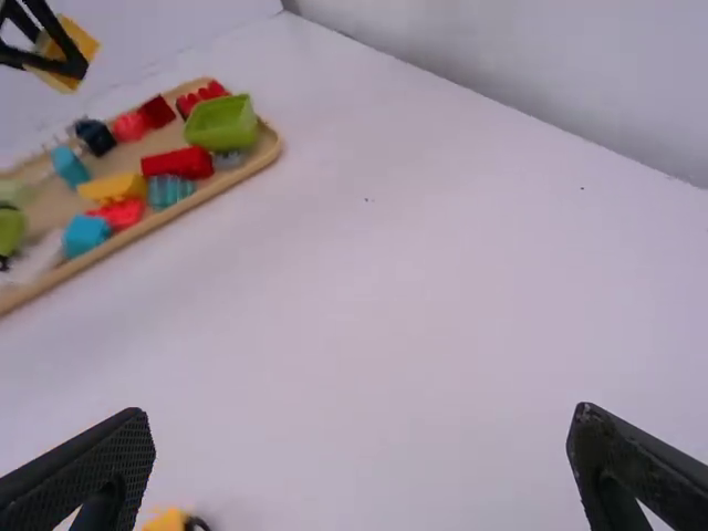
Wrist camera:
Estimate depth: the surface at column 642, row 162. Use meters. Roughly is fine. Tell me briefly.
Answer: The surface at column 642, row 162 appears at a camera distance of 0.37 m.
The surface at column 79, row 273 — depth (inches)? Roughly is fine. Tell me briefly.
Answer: Looking through the camera, the surface at column 79, row 273 is about 16 in away.
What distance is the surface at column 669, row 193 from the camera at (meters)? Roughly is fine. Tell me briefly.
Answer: The surface at column 669, row 193 has a depth from the camera of 0.32 m.
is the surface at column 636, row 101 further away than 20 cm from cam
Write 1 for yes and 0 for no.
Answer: 1
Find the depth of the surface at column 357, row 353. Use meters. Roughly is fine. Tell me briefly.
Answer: The distance from the camera to the surface at column 357, row 353 is 0.29 m.
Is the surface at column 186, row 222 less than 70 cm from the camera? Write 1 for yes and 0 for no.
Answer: 1
